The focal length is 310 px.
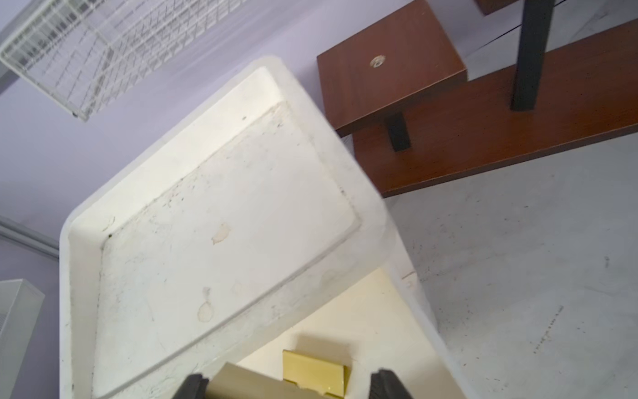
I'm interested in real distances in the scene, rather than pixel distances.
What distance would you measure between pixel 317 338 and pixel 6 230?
2.385 ft

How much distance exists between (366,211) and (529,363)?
27.1cm

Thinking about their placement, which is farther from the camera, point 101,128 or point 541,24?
point 101,128

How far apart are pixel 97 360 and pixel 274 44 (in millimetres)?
421

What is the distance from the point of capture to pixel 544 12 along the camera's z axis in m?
0.34

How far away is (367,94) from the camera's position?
368mm

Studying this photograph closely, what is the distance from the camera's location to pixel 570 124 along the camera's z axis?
0.41 meters

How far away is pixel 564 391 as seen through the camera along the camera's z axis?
0.995 feet

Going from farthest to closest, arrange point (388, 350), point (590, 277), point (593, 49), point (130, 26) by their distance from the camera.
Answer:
point (593, 49)
point (130, 26)
point (590, 277)
point (388, 350)

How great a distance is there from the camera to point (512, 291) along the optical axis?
14.17 inches

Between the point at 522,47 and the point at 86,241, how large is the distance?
50.8 centimetres

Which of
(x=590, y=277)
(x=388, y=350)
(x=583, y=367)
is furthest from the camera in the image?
(x=590, y=277)

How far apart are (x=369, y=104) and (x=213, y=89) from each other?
26.4 cm

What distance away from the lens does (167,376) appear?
0.18m

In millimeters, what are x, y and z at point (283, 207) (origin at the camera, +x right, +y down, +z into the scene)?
(-28, 6, 227)

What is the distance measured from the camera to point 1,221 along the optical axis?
56.3 centimetres

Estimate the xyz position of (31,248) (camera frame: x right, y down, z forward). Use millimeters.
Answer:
(-641, 100, 611)

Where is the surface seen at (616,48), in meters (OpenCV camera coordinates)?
(0.375, -0.177, 0.441)

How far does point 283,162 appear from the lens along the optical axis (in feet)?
0.82

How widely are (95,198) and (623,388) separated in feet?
1.68

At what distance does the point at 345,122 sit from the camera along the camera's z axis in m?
0.36

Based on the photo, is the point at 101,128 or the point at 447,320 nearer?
the point at 447,320

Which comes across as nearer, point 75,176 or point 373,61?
point 373,61
